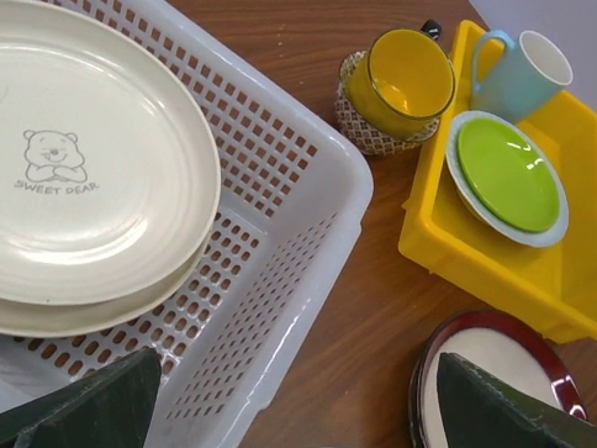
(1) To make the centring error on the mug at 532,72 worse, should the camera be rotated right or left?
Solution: left
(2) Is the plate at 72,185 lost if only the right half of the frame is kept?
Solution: yes
